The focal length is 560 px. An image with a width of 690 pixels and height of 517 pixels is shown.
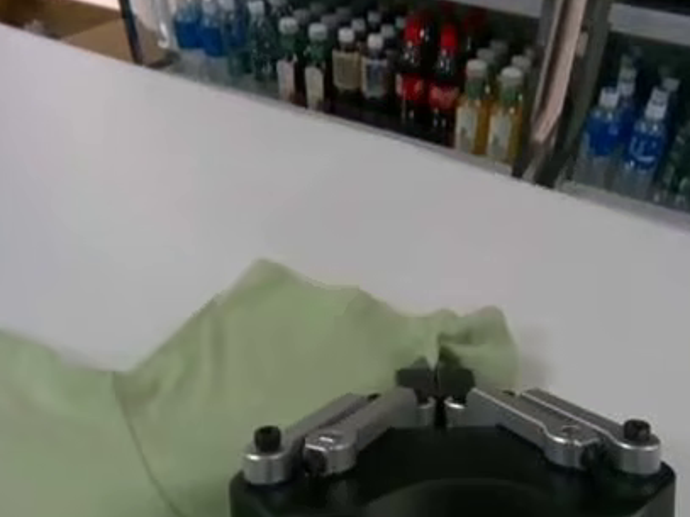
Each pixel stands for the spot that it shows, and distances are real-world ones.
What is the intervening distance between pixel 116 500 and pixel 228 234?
142 millimetres

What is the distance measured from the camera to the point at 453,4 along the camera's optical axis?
3.849ft

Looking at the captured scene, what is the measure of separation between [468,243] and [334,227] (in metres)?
0.07

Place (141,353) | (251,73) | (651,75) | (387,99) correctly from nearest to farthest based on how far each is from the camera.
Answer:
(141,353)
(651,75)
(387,99)
(251,73)

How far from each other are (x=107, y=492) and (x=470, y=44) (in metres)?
1.08

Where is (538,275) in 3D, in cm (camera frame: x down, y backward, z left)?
(0.8, -27.0, -9.6)

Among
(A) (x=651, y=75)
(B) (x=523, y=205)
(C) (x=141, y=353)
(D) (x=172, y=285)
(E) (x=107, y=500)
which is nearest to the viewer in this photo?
(E) (x=107, y=500)

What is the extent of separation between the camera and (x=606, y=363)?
227 millimetres

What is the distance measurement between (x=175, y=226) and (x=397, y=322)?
0.14 meters

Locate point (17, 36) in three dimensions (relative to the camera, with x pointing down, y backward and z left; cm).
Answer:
(-19.0, -51.7, 27.6)

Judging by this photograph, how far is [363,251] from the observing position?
288 mm

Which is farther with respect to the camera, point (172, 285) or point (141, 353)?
point (172, 285)

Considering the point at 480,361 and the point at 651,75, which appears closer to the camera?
the point at 480,361

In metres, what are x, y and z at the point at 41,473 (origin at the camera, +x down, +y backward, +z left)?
(0.072, -0.203, 0.101)

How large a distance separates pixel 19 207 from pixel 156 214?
0.239ft

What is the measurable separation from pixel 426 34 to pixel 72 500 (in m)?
1.06

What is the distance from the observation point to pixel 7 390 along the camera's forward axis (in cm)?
23.1

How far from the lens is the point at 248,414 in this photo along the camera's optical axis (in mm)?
217

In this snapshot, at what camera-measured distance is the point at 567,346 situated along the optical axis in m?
0.23

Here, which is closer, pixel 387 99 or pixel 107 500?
pixel 107 500

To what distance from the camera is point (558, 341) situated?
0.779 feet

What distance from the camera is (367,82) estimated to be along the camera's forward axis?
1172 mm

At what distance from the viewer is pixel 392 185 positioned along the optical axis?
33.1cm
